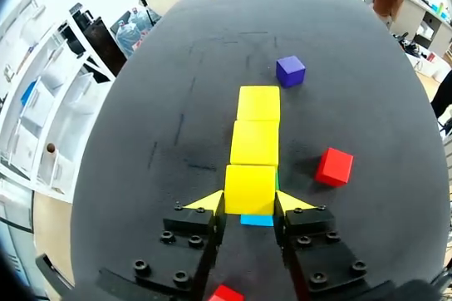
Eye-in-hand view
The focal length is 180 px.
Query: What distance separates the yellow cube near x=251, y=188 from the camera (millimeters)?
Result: 101 mm
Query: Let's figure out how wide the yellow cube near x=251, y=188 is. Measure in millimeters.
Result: 31 mm
